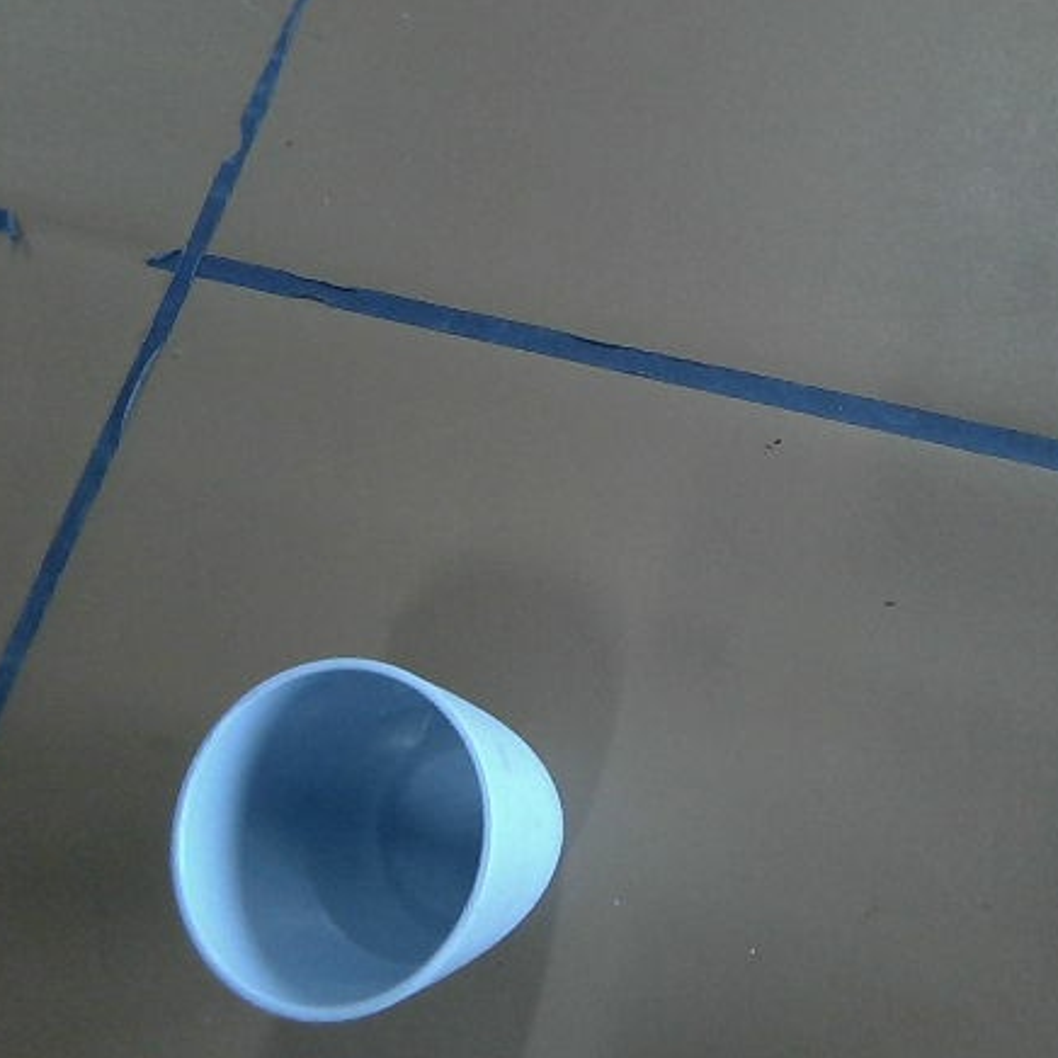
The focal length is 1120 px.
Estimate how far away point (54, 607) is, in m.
0.402
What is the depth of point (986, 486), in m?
0.355
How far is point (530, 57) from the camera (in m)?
0.435
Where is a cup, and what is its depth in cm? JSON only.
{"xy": [367, 831], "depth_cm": 33.9}
